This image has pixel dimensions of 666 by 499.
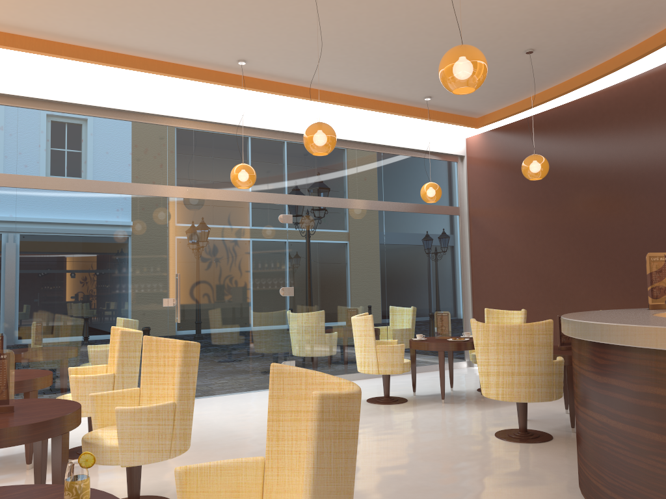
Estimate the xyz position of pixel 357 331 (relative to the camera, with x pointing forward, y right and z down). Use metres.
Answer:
(6.60, 0.28, 0.94)

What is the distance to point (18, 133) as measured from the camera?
20.8ft

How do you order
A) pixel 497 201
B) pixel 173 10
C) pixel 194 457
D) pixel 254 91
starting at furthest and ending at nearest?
pixel 497 201 > pixel 254 91 > pixel 173 10 > pixel 194 457

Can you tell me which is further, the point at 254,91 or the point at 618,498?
the point at 254,91

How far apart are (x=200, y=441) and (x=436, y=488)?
2272 mm

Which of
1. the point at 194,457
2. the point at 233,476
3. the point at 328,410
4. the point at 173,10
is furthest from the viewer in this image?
the point at 173,10

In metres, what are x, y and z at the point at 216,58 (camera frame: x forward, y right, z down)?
(6.64, -1.34, -2.21)

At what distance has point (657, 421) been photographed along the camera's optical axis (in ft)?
8.45

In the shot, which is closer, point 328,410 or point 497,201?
point 328,410

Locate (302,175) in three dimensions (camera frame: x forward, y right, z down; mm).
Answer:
(8124, -426, -1049)

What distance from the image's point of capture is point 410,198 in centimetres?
909

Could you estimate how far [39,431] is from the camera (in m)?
2.84

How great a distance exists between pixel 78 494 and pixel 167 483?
2.57 meters

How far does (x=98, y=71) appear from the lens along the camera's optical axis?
6.63m

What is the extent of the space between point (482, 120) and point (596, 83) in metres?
1.98

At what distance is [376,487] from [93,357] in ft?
13.5

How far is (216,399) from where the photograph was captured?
23.1 ft

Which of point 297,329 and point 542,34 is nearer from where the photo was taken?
point 542,34

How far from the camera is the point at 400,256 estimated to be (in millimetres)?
8900

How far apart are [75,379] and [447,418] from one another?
135 inches

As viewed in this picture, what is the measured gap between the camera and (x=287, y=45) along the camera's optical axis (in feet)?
20.8

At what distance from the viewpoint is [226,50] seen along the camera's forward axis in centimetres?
643

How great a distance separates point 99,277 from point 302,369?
5.19 m
